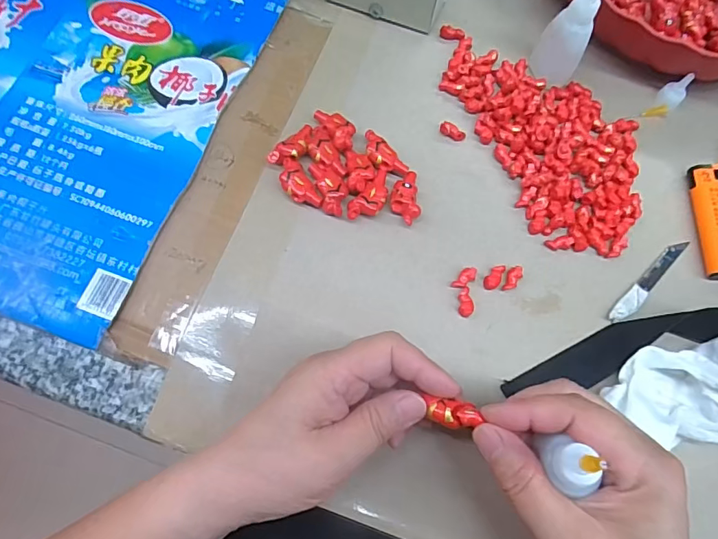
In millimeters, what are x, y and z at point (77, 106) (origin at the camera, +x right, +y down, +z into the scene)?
(-192, -111, 324)

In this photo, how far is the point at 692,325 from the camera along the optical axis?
0.947 ft

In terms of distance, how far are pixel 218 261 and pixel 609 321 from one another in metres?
0.247

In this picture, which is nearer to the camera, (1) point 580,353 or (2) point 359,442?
(2) point 359,442

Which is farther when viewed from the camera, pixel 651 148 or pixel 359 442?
pixel 651 148

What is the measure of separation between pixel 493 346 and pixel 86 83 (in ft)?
1.074

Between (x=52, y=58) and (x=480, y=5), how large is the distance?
325mm

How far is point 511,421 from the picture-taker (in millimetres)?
210

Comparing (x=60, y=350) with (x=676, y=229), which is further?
(x=676, y=229)

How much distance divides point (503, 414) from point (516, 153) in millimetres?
191

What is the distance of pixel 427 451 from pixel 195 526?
0.127 meters

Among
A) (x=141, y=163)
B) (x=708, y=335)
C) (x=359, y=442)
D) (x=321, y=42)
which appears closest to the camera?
(x=359, y=442)

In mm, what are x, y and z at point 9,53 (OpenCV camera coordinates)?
(-248, -154, 336)

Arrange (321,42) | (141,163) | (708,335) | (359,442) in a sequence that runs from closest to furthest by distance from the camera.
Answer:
(359,442) < (708,335) < (141,163) < (321,42)

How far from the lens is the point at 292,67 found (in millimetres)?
347

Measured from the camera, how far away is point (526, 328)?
29.2 centimetres

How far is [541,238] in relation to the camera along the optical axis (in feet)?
1.019

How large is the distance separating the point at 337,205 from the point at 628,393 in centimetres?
19.9

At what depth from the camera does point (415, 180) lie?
1.044 feet

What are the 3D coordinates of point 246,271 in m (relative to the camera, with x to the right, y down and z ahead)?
(-0.071, 0.001, 0.296)

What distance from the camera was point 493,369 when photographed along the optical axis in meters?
0.282

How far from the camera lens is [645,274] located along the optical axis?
12.09 inches

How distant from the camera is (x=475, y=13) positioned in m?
0.378
